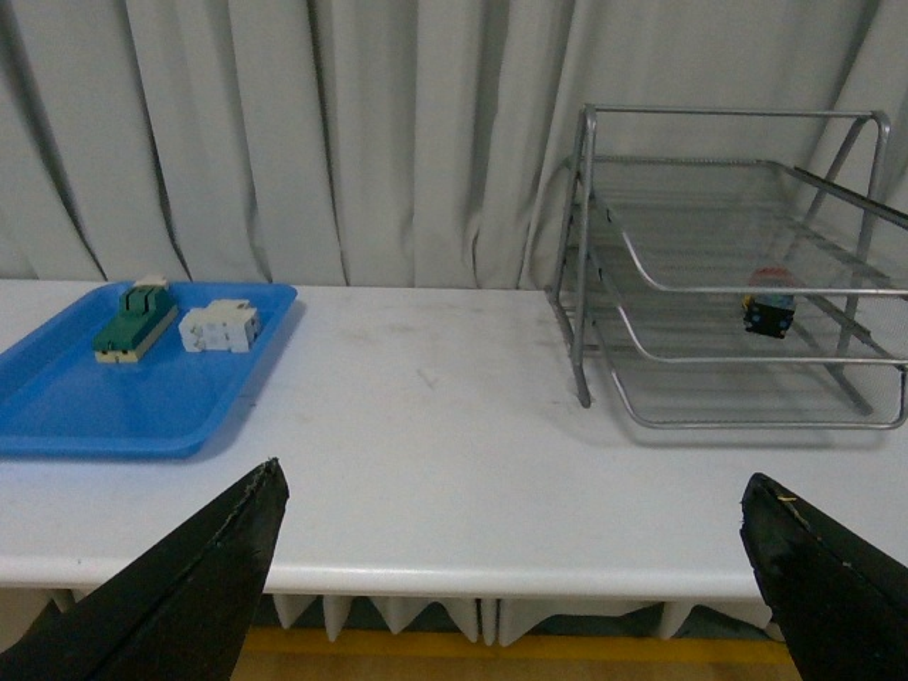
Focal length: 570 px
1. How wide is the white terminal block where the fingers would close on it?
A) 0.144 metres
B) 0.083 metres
B
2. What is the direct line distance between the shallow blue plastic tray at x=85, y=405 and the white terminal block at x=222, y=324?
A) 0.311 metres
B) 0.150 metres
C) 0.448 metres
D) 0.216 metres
B
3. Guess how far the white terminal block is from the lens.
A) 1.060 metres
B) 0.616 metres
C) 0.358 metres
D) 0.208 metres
B
